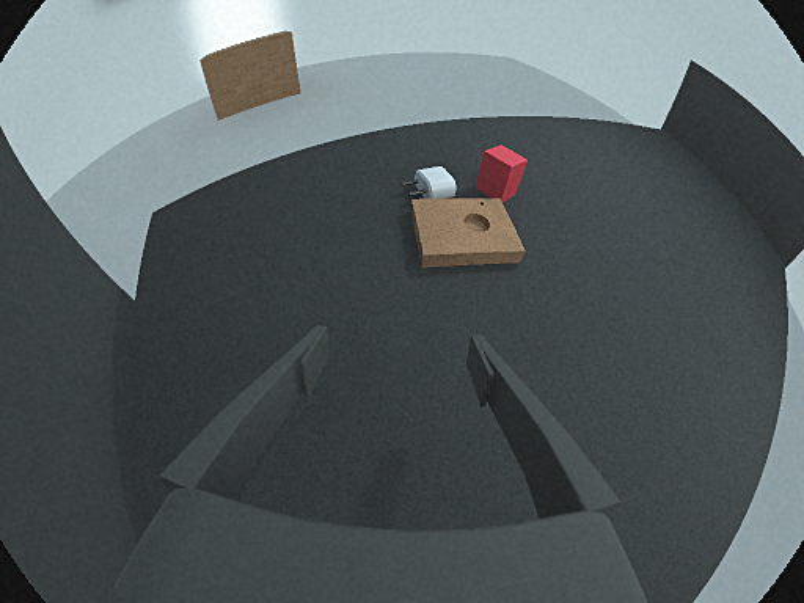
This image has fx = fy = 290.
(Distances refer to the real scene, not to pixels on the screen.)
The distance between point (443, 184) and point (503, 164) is 6.6 centimetres.
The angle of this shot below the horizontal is 59 deg.
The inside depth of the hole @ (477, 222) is 0.8 centimetres.
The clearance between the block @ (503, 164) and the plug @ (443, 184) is 3.6 centimetres.
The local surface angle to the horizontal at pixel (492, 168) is 90 deg.
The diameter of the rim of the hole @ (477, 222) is 2.5 centimetres.
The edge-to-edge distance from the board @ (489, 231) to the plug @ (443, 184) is 0.7 centimetres.
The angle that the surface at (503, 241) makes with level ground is 0 deg.
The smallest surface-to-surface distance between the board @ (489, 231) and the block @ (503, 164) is 1.2 centimetres.
